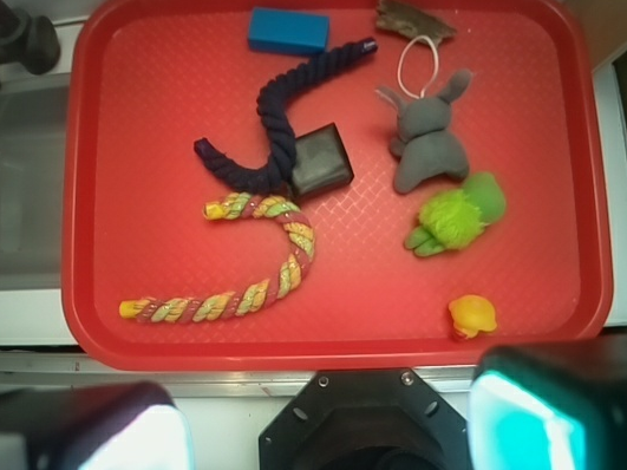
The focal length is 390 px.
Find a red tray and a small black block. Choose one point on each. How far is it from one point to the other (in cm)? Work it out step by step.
Red tray: pixel (330, 354), depth ≈ 27.3 cm
Small black block: pixel (321, 158), depth ≈ 27.0 cm
Offset in the image plane ≈ 13.7 cm
Depth offset = 27.3 - 27.0 = 0.3 cm
Total distance = √(offset in the image plane² + depth offset²) = √(13.7² + 0.3²) = 13.7 cm
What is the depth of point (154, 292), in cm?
28.7
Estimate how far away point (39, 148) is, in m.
0.306
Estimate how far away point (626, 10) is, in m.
0.241
